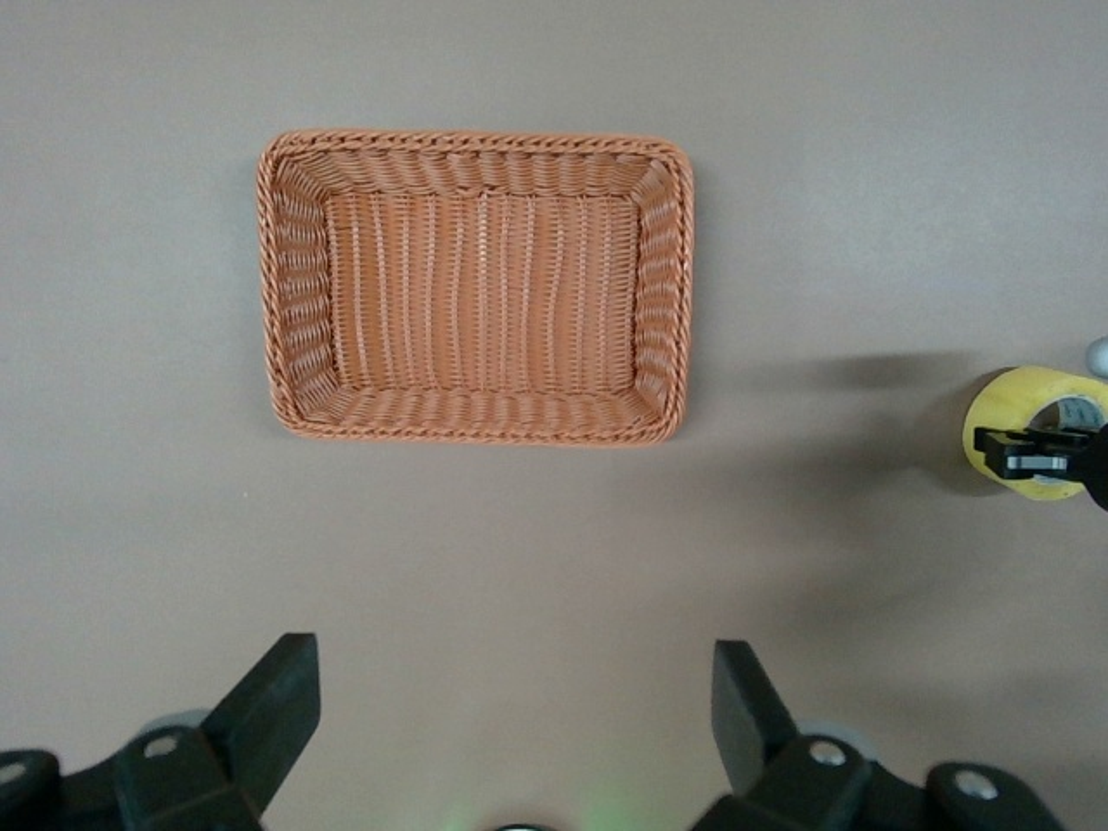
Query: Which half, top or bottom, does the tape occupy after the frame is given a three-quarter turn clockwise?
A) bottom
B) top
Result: B) top
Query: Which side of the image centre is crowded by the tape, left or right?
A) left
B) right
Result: B) right
